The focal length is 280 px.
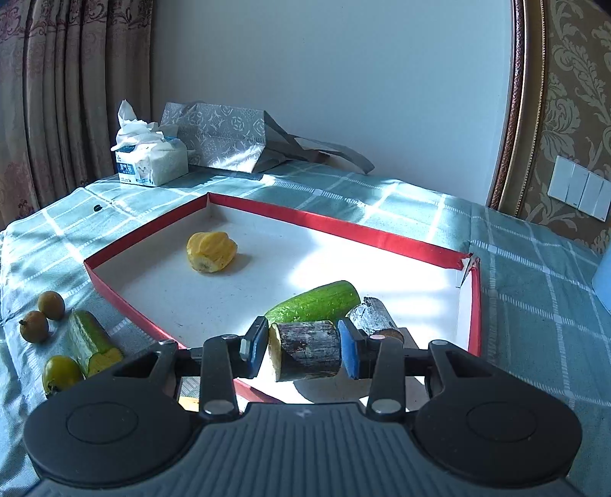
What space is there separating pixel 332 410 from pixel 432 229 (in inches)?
13.70

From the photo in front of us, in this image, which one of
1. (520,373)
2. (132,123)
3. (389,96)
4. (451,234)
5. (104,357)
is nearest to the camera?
(104,357)

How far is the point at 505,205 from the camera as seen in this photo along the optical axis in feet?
1.552

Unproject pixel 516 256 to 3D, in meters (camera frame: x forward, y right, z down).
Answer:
(0.306, 0.285, 0.002)

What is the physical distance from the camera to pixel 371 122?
24.70 inches

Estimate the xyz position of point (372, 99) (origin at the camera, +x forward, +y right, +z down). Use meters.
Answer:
(0.599, 0.167, -0.371)

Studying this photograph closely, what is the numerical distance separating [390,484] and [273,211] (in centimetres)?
29.7

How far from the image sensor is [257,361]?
98mm

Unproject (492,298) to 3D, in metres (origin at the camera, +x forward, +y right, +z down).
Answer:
(0.239, 0.190, 0.043)

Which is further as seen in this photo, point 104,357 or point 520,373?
point 520,373

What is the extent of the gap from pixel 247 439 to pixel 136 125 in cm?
55.0

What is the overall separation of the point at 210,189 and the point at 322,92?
42.8 cm

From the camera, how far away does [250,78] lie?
2.395 ft

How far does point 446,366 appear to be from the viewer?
7.0 centimetres

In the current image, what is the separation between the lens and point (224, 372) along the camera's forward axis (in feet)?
0.233

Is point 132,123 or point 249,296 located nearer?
point 249,296

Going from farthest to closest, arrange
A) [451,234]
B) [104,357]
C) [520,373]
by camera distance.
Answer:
[451,234], [520,373], [104,357]

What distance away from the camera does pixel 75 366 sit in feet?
0.428

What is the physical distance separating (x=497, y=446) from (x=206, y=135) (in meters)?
0.591

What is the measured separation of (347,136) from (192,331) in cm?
62.8

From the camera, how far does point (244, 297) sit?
230 mm

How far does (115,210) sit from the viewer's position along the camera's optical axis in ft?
1.226

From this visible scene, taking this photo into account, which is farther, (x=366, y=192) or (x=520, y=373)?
(x=366, y=192)
